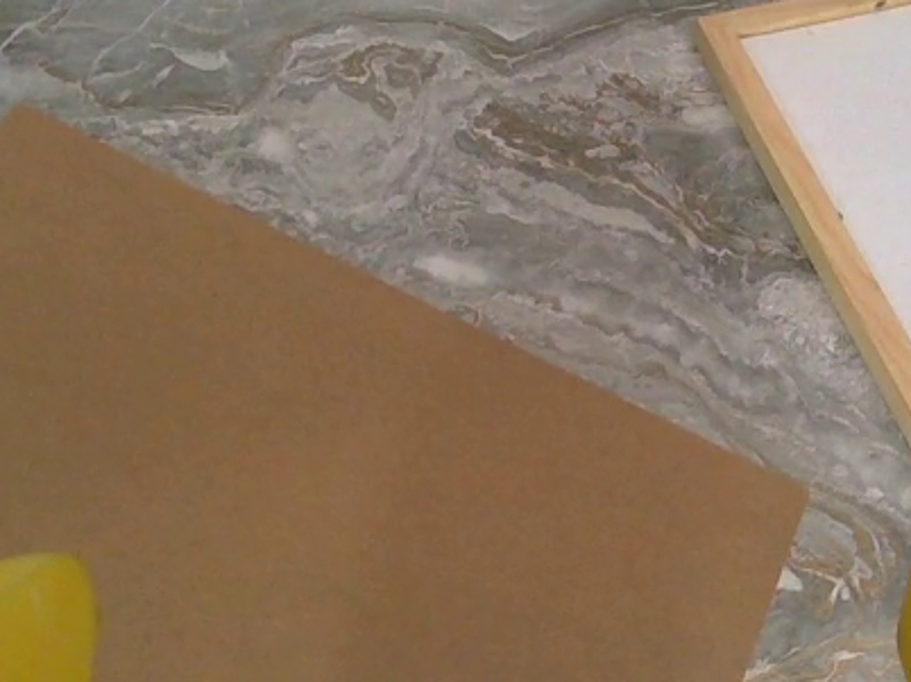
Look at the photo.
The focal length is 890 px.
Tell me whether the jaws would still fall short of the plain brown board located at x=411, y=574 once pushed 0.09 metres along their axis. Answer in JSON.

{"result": true}

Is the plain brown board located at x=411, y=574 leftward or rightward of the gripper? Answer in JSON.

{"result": "left"}

